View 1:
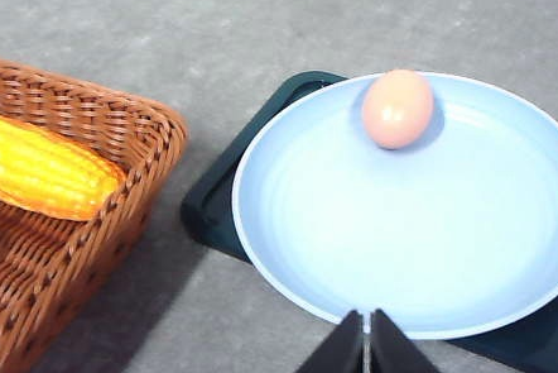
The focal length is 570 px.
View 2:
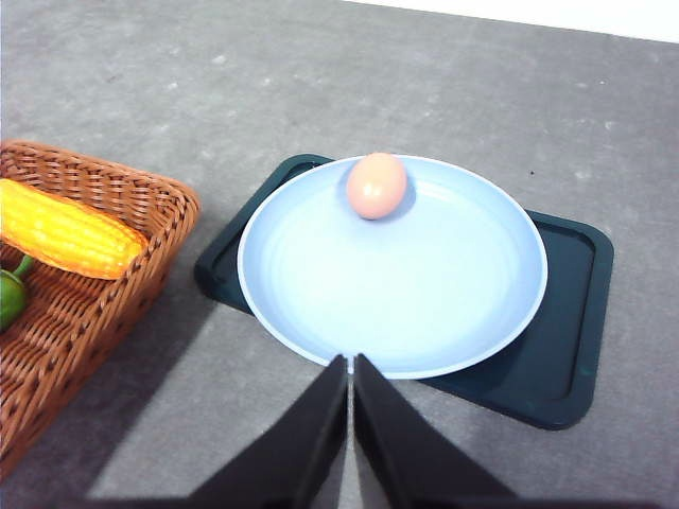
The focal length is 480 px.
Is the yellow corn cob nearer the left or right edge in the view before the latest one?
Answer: left
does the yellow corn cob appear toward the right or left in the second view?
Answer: left
